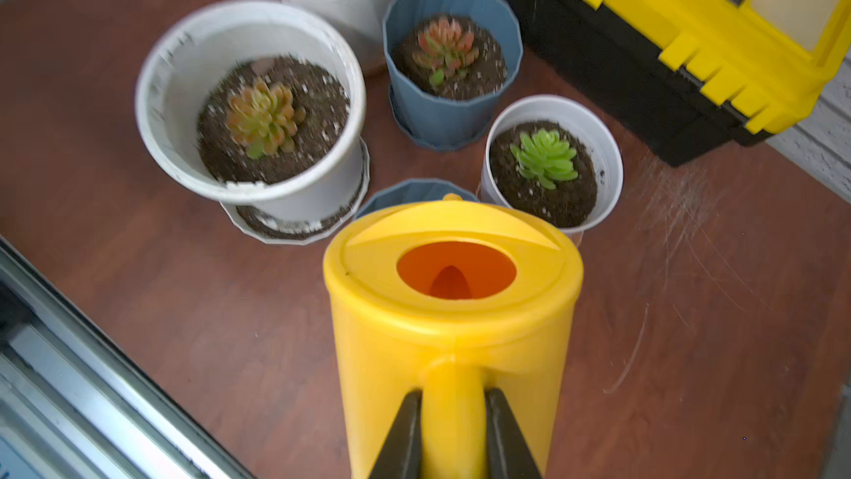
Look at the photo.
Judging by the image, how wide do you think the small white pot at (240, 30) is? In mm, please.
172 millimetres
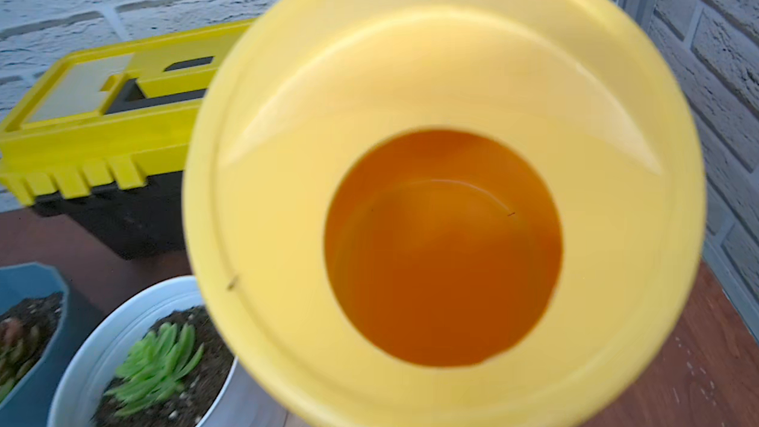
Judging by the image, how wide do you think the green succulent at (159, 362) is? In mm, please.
44 millimetres
